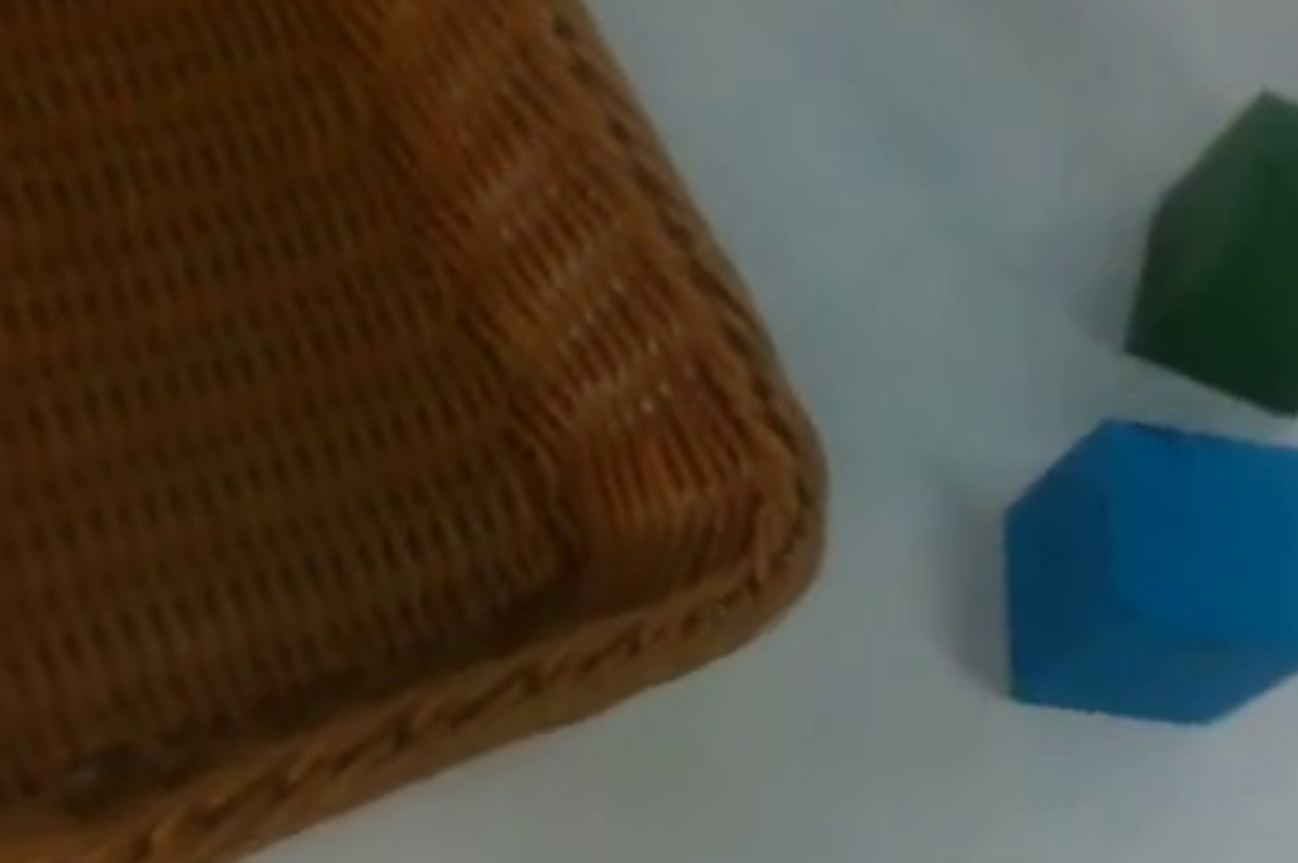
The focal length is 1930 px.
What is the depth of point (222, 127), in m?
0.423
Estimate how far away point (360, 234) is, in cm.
42.2
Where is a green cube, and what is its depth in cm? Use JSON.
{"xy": [1283, 247], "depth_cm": 44.3}
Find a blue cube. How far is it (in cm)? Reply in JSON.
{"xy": [1167, 574], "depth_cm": 40.2}
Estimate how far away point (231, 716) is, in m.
0.375
